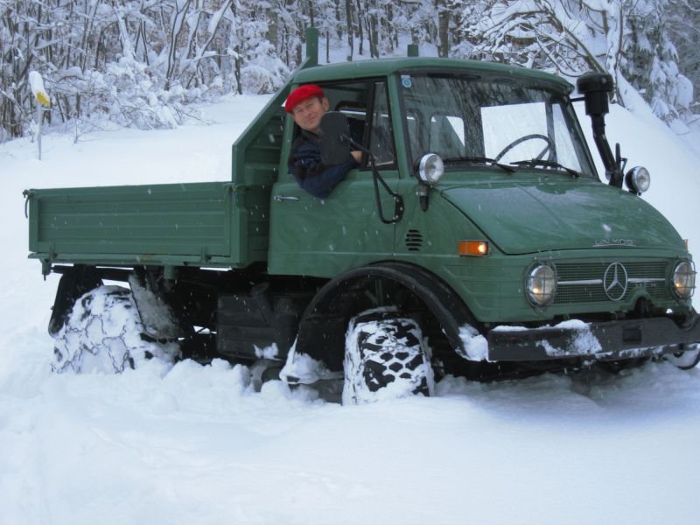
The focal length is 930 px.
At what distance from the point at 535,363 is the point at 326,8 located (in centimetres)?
4291

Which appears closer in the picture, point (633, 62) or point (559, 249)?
point (559, 249)

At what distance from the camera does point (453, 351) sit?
19.4 feet

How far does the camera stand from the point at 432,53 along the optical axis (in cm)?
4369

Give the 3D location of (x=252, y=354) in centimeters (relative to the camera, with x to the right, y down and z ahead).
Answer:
(-70, 66, 665)

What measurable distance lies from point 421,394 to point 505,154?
166cm

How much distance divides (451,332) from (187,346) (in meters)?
3.50

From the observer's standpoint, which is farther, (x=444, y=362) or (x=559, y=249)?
(x=444, y=362)

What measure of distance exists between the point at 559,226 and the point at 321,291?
4.97ft

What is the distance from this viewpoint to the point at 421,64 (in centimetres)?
570

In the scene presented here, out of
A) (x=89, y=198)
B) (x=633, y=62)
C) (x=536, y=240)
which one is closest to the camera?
(x=536, y=240)

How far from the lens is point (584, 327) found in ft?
16.0

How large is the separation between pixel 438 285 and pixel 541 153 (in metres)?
1.46

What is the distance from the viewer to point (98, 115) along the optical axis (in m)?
22.8

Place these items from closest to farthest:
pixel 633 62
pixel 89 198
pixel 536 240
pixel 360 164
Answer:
pixel 536 240 → pixel 360 164 → pixel 89 198 → pixel 633 62

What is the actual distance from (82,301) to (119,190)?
3.44 feet

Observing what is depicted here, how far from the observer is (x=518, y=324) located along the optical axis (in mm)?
5031

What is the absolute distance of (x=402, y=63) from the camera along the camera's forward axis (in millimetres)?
5676

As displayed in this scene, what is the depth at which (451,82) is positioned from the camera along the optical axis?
5.83 metres

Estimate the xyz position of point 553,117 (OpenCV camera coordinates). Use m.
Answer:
(1.36, -0.97, 6.23)

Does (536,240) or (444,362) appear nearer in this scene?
(536,240)

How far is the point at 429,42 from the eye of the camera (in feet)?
146

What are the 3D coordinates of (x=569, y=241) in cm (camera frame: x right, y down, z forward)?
(118, -12, 501)
